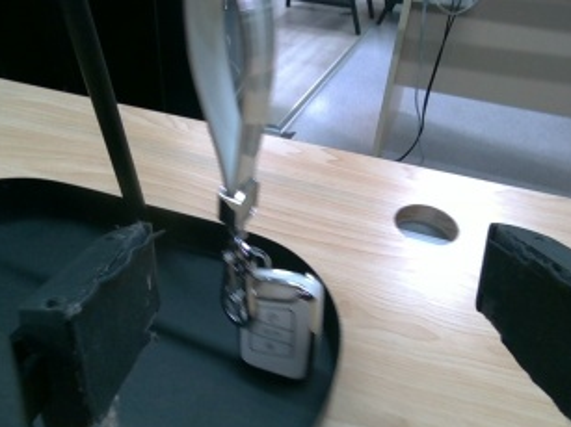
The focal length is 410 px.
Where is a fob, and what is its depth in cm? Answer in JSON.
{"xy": [281, 331], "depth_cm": 18.3}
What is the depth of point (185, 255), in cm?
27.8
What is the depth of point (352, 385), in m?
0.213
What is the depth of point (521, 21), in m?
1.104
